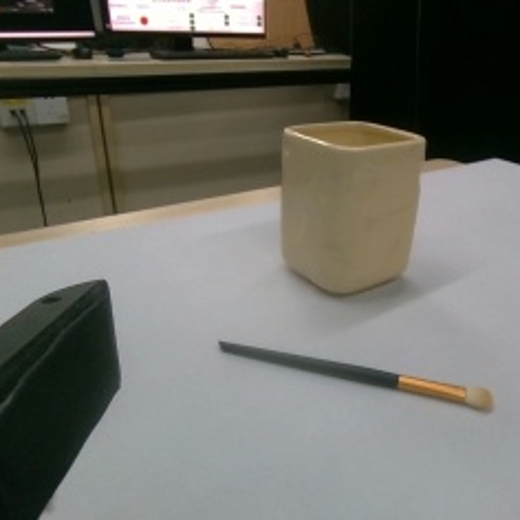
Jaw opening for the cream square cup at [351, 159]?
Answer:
96 mm
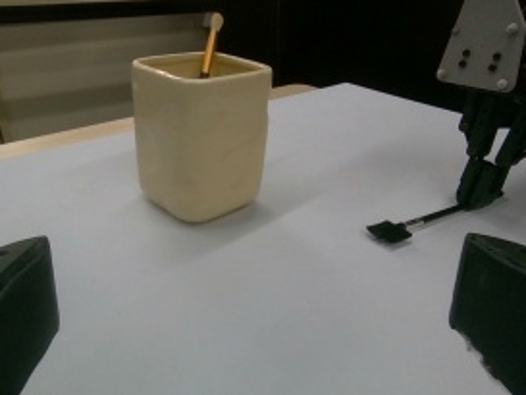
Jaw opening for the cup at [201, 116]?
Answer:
97 mm
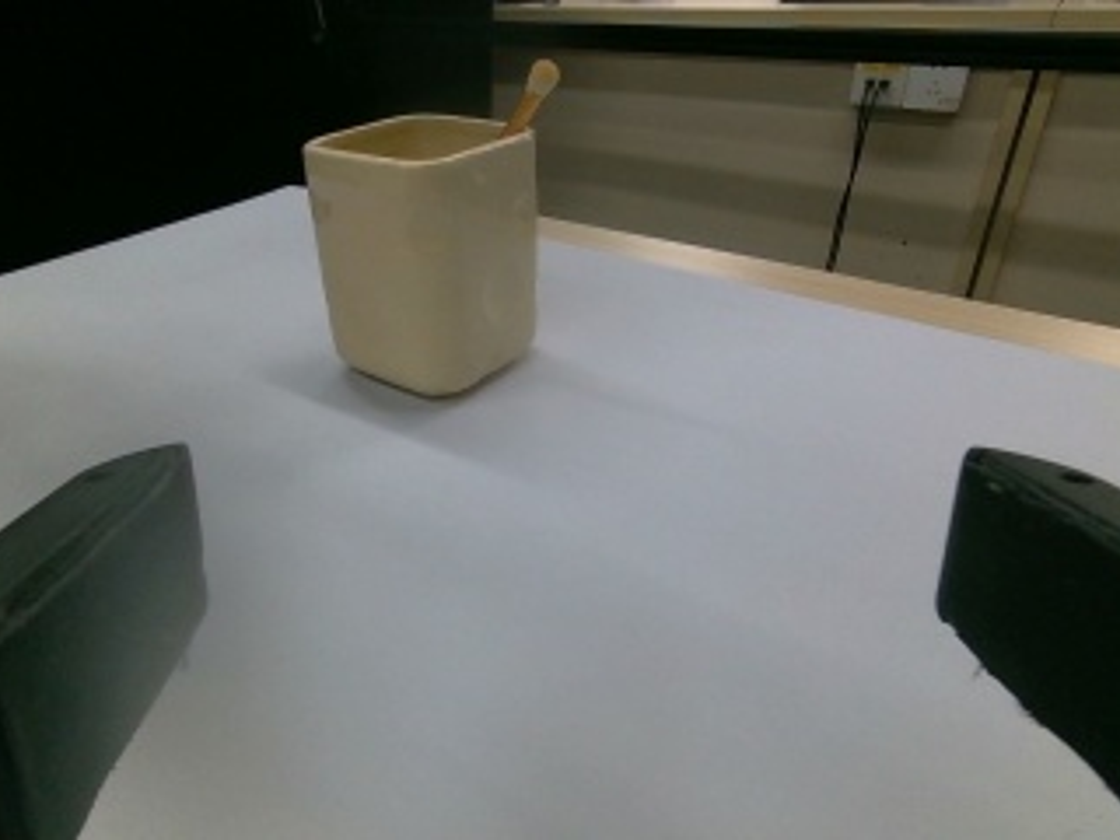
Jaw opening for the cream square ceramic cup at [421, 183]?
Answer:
96 mm
